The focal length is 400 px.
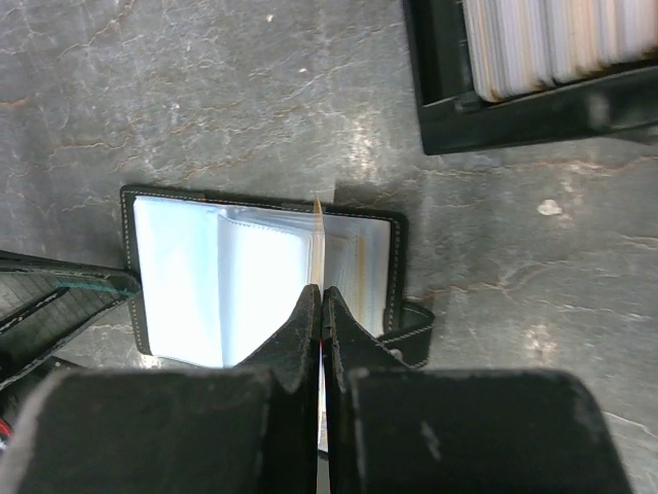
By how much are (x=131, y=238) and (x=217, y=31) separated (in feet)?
0.40

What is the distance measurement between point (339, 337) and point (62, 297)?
185 mm

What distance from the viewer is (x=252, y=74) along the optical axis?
0.589ft

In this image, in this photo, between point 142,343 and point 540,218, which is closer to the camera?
point 540,218

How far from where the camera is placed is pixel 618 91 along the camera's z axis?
0.07m

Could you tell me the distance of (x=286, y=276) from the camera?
0.19 m

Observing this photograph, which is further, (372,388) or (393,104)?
(393,104)

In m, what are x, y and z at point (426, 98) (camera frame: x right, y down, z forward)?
(0.030, -0.046, 0.123)

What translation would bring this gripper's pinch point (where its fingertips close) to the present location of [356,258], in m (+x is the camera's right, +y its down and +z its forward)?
(0.015, -0.013, 0.028)

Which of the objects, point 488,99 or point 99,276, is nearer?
point 488,99

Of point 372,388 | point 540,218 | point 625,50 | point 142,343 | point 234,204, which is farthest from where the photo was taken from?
point 142,343

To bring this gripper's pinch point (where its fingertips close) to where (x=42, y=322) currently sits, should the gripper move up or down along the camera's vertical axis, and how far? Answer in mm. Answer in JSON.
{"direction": "down", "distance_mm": 21}

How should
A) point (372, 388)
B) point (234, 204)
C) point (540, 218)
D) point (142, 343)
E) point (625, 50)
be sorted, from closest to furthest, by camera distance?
1. point (372, 388)
2. point (625, 50)
3. point (540, 218)
4. point (234, 204)
5. point (142, 343)

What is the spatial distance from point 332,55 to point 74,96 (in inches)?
6.11

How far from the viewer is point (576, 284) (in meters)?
0.15

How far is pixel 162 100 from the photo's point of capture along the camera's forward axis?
0.660 feet

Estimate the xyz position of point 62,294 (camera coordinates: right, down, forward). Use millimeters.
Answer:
(-140, 24, 211)

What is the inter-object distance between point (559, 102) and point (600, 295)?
4.08 inches

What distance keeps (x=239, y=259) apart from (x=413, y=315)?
8.7 centimetres

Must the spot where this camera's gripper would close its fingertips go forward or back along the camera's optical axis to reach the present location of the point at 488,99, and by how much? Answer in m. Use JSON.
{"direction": "back", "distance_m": 0.043}

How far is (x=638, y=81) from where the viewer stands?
2.76 inches

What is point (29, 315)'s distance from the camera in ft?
0.66

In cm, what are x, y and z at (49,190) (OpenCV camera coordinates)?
(-17.6, -3.6, 25.3)

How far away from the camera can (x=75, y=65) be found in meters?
0.22

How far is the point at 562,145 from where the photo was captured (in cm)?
14.3

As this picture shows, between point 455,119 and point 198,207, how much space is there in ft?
0.44

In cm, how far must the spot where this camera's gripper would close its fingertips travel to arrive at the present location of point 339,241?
3.6
